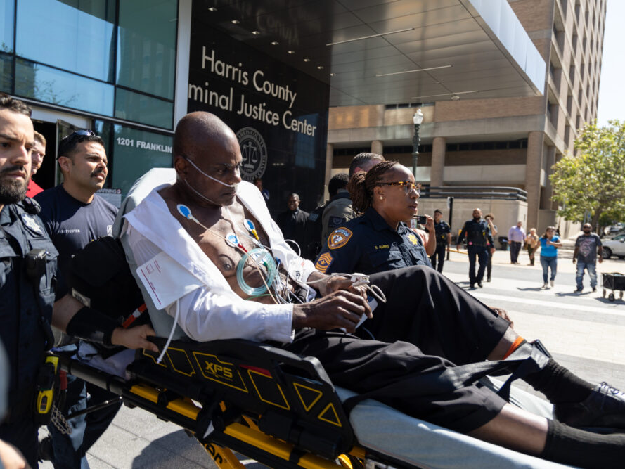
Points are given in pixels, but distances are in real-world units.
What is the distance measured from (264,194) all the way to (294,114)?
18.4 feet

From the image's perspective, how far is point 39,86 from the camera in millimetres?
6696

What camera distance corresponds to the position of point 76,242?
2768 mm

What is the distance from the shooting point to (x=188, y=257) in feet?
6.74

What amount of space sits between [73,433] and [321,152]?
1211 centimetres

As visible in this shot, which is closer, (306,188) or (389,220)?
(389,220)

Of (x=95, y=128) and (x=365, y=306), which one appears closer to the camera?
(x=365, y=306)

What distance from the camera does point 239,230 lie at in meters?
2.51

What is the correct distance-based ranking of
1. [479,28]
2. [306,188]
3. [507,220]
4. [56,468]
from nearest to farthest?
1. [56,468]
2. [479,28]
3. [306,188]
4. [507,220]

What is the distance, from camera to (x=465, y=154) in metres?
38.0

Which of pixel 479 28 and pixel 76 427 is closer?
pixel 76 427

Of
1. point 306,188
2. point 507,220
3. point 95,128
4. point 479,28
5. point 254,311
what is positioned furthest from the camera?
point 507,220

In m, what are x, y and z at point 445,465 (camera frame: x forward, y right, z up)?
(1.56, 0.45, -0.78)

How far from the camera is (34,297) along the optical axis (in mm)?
1767

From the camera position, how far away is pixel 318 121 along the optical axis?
13618 mm

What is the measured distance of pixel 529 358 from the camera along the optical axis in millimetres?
2037

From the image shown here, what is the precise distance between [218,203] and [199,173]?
19 centimetres

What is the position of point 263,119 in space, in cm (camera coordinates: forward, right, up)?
(1160, -124, 291)

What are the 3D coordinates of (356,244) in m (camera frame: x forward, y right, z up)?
(3.09, 0.29, -0.07)

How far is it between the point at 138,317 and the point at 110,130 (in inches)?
256

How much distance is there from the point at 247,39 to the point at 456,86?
6981 millimetres

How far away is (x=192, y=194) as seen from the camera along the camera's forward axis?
7.91 ft

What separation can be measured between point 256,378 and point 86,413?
1165 millimetres
